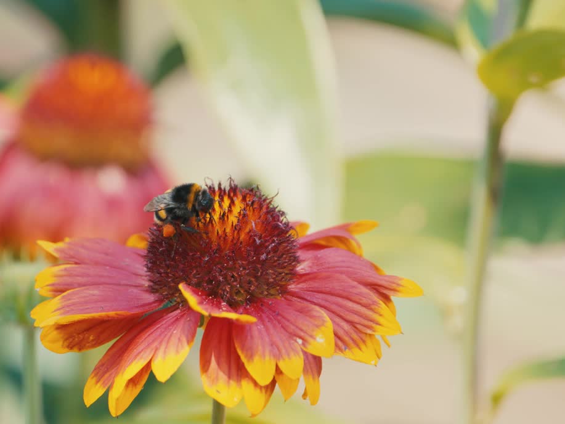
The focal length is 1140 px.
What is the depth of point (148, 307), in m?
0.213
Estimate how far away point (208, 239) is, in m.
0.226
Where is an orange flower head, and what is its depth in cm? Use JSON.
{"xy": [233, 297], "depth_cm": 22.0}
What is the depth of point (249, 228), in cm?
22.8
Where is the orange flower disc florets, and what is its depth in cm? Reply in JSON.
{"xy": [228, 249], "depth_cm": 22.5}
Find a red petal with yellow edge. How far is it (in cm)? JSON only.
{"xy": [95, 304], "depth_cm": 20.7}
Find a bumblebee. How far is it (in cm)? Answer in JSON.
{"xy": [180, 207], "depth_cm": 22.1}
